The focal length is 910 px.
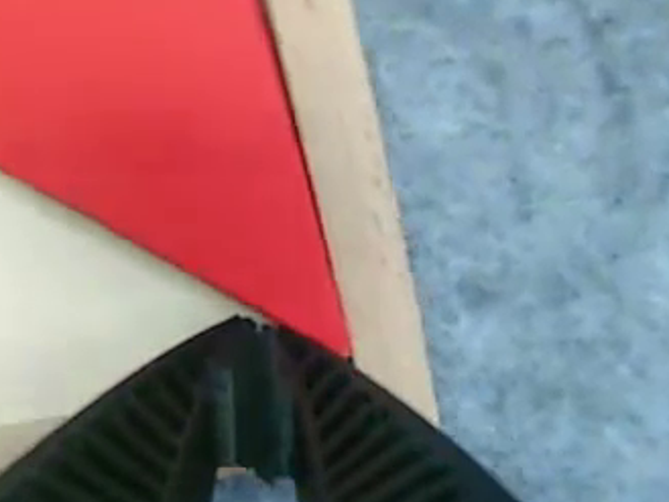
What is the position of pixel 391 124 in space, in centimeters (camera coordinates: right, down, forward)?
(0.7, -1.6, 11.7)

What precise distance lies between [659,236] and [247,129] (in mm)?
57

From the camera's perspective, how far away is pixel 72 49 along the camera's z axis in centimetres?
10.4

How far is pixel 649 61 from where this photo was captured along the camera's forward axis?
11.4cm

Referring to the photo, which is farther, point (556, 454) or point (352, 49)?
point (556, 454)

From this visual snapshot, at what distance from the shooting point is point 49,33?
103 mm

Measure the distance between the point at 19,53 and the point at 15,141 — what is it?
1.1cm

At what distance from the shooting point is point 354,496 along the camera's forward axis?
0.315 ft

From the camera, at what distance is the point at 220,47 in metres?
0.104

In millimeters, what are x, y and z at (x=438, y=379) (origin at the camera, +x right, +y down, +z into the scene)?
(15, 18, 132)

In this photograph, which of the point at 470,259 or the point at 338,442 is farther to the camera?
the point at 470,259

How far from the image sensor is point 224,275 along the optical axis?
116 millimetres

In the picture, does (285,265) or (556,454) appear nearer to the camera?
(285,265)

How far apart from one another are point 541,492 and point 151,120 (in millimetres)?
79

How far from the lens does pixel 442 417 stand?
0.439 ft

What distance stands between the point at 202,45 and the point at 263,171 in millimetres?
17

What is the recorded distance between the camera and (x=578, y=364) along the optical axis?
131mm

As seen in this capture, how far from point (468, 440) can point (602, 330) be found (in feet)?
0.082

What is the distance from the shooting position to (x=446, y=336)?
0.129 meters

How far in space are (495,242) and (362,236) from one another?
0.021 meters

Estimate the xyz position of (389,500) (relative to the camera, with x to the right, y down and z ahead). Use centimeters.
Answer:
(0.5, 2.5, 9.5)
